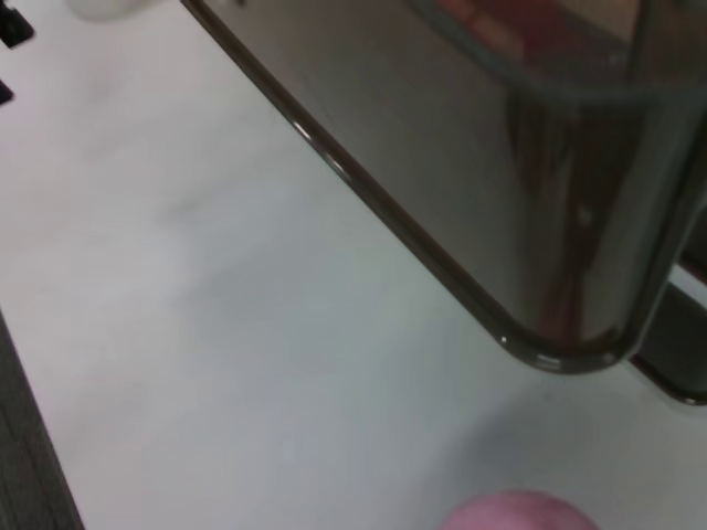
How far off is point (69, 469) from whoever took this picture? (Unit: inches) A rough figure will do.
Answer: 15 inches
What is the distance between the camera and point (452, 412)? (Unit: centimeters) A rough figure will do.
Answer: 34 centimeters
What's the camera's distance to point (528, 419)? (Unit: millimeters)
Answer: 331 millimeters
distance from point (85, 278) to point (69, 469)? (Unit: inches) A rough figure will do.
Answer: 4 inches
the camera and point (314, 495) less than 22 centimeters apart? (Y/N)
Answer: N
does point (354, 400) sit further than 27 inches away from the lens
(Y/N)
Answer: N
